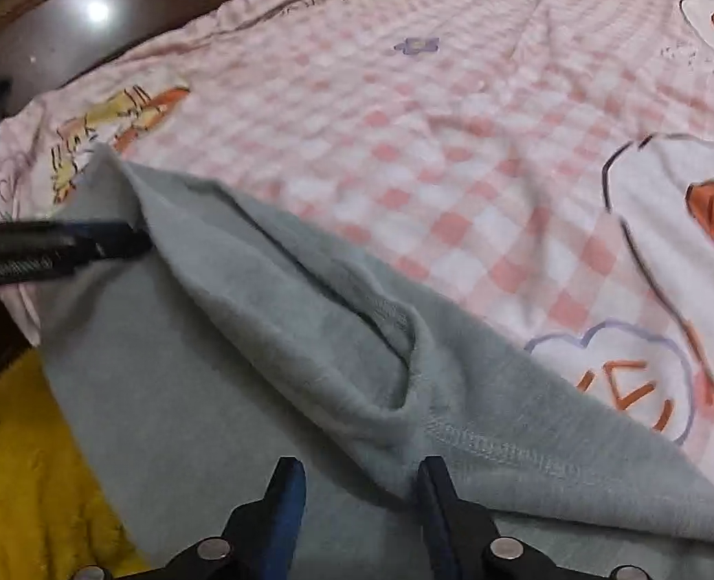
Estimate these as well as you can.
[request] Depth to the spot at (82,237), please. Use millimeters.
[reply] 197 millimeters
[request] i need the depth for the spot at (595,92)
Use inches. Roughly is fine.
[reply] 12 inches
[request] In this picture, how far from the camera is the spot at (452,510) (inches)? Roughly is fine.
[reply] 3 inches
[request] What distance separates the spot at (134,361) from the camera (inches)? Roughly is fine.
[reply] 8 inches
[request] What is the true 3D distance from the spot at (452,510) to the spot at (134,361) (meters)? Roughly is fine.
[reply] 0.18 meters
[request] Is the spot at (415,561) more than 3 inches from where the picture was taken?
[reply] Yes
